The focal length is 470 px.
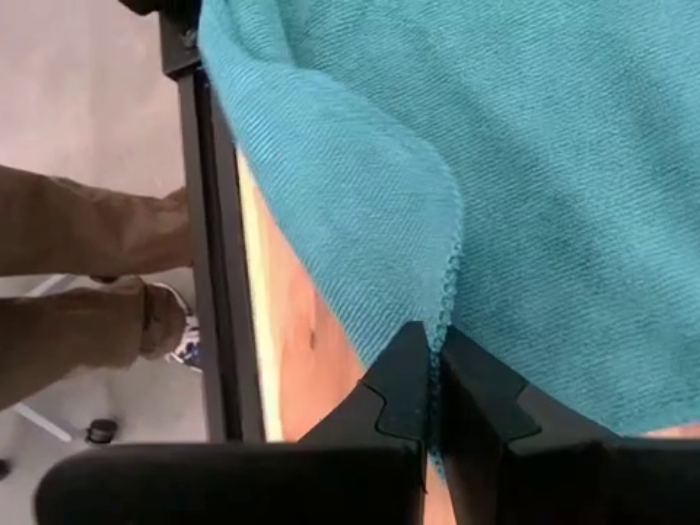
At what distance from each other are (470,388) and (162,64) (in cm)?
15.4

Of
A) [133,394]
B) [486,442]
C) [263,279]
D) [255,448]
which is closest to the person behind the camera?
[255,448]

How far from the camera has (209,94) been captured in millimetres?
163

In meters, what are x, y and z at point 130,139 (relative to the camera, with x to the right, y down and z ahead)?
(-0.559, -0.316, 1.256)

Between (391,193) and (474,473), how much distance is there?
0.07 metres

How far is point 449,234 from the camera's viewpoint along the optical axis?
0.369ft

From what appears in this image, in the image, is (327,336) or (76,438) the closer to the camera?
(327,336)

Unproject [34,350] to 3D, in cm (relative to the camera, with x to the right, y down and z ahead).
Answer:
(-46.0, 12.9, 72.5)

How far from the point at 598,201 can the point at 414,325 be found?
55 mm

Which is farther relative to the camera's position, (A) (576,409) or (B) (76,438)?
(B) (76,438)

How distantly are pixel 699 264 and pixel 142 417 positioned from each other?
3.842 feet

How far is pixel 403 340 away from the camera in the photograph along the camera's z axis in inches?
3.59

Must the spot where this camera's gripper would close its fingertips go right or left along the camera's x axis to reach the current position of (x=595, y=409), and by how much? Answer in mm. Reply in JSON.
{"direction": "right", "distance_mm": 38}

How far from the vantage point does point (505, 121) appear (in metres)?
0.12

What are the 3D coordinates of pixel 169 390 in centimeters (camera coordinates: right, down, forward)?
(-39.1, 27.9, 106.3)

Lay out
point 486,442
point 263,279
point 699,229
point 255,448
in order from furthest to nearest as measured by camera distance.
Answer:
point 263,279
point 699,229
point 486,442
point 255,448

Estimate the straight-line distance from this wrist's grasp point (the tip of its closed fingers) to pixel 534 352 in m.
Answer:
0.03

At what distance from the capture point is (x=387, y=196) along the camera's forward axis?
12.0 centimetres

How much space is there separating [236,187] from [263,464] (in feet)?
0.42

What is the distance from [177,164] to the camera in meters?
1.18

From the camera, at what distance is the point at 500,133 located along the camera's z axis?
0.12 meters

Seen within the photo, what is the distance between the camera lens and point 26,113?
1.43 metres

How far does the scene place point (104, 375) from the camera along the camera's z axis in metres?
1.15

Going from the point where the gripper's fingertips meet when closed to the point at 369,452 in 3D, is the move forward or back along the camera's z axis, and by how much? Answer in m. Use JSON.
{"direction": "back", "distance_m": 0.074}

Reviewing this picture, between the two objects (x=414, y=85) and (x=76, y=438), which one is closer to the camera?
(x=414, y=85)

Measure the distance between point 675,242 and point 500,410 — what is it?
7.4 cm

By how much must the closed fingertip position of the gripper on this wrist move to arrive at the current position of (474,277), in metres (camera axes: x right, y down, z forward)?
(0.012, -0.015, 0.009)
